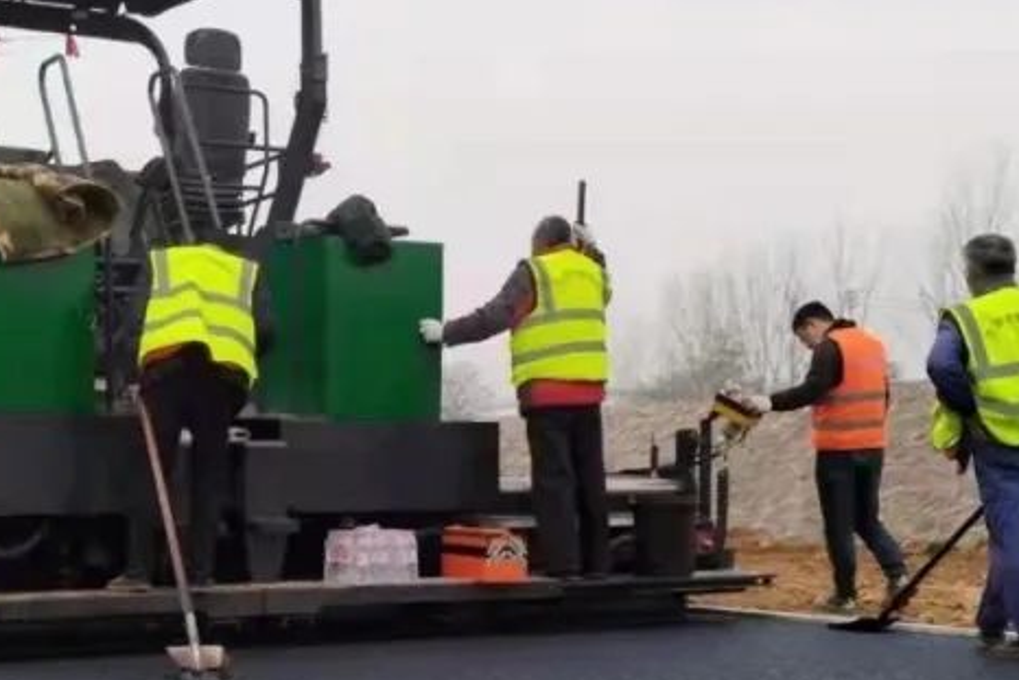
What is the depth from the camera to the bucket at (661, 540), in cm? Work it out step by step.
Edge pixels: (665, 493), (665, 578)
True size across the view ≈ 31.5 cm
Apparent size = 578 − 493 = 85 px
Focal length ≈ 1690 px
Distance = focal length × true size ÷ apparent size = 1690 × 31.5 ÷ 85 = 626.3 cm
